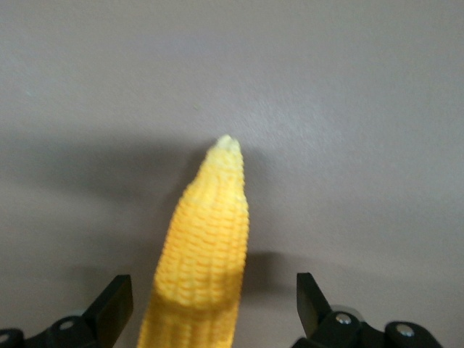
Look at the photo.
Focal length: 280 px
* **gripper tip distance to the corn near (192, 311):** 35 millimeters
